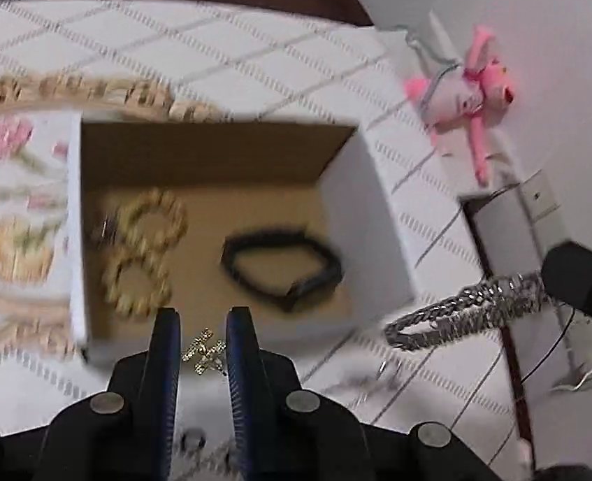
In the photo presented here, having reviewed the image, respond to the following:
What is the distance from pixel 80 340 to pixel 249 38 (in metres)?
0.323

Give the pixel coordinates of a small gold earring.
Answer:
[203, 352]

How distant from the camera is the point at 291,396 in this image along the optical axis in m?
0.088

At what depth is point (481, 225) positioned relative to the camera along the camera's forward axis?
0.939 meters

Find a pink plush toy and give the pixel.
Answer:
[472,96]

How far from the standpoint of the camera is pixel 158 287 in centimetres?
24.2

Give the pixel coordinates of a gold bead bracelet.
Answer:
[144, 247]

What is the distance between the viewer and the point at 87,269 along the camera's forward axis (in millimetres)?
229

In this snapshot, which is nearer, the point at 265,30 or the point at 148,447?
the point at 148,447

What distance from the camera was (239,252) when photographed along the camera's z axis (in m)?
0.274

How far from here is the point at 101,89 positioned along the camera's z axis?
287 mm

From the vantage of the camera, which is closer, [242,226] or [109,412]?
[109,412]

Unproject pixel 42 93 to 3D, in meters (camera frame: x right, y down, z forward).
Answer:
(-0.186, -0.110, 0.265)

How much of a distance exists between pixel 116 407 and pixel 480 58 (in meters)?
0.910

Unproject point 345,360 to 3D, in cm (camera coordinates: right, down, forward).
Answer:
(3.5, 8.0, 28.1)

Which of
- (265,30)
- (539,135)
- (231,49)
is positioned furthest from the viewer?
(539,135)

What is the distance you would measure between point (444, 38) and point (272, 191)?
772 mm

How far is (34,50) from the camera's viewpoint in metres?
0.276

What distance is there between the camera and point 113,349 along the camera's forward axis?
0.173m

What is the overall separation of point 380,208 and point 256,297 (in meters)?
0.094

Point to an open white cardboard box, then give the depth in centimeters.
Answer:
[374,215], 26.6 centimeters

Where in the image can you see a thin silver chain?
[384, 368]

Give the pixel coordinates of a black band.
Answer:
(280, 268)
